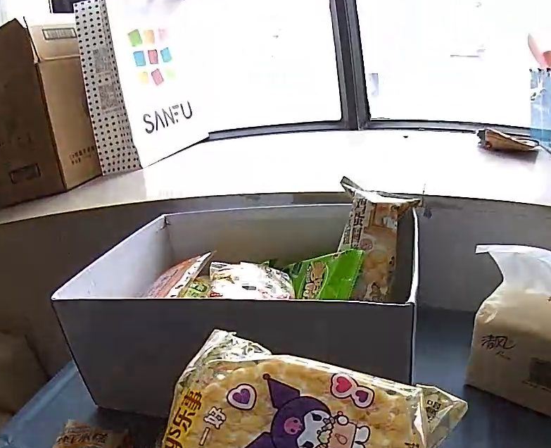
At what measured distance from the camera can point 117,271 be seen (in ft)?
1.374

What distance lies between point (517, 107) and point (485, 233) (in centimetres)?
61.9

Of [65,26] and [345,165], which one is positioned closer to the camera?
[345,165]

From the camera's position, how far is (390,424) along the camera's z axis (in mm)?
98

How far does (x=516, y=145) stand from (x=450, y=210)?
1.058 ft

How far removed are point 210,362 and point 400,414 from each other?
0.187ft

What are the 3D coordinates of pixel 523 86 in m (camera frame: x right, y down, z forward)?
(0.537, -0.348, 0.831)

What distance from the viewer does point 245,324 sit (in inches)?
10.96

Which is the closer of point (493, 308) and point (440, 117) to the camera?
point (493, 308)

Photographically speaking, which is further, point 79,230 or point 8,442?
point 79,230

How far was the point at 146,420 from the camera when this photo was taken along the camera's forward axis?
33.8cm

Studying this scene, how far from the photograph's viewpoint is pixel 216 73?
1.084 meters

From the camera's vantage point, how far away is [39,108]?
0.751 meters

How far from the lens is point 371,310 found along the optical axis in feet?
0.819

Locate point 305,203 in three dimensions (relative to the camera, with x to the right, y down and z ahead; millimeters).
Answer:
(32, -23, 480)

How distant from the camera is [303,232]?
0.459 m

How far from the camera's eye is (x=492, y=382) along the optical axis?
0.994ft

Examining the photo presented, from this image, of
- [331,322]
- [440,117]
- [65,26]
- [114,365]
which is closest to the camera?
[331,322]

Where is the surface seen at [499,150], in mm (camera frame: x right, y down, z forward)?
(368, -145, 655)

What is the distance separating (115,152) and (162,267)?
0.474m

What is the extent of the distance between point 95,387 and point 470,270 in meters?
0.395

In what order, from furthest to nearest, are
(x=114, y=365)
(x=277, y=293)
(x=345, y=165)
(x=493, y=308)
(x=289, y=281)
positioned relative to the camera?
(x=345, y=165)
(x=289, y=281)
(x=277, y=293)
(x=114, y=365)
(x=493, y=308)

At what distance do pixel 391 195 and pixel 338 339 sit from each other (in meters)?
0.218
